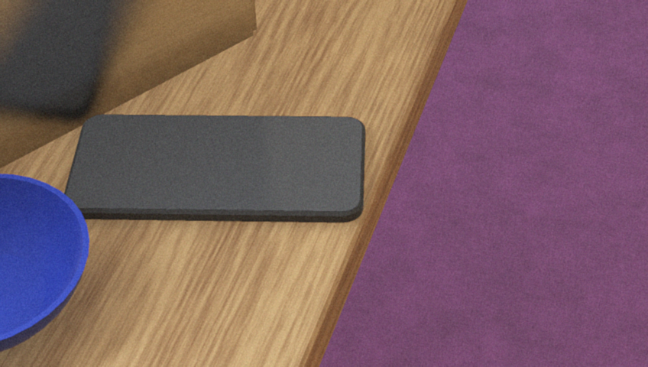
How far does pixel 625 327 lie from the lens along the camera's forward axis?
1.579 metres

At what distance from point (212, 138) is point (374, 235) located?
1.031 m

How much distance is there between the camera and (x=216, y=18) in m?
0.732

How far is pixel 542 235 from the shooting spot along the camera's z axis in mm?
1695

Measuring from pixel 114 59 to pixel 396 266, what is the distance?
1.007 metres

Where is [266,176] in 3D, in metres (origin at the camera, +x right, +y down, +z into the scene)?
(-0.031, -0.004, 0.662)

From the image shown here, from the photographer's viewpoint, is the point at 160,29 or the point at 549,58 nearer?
the point at 160,29

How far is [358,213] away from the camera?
646mm

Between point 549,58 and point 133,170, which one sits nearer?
point 133,170

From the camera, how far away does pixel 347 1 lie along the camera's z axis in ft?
2.568

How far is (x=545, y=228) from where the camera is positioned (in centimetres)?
170.3

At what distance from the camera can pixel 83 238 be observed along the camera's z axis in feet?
1.959

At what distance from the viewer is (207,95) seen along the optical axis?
722 millimetres

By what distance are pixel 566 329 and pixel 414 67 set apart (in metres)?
0.918

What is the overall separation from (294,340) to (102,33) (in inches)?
8.21

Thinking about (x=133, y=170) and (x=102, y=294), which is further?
(x=133, y=170)

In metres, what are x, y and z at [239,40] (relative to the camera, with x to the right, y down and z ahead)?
(-0.051, -0.087, 0.755)

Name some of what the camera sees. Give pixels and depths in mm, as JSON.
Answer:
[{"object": "phone", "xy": [219, 168], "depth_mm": 667}]
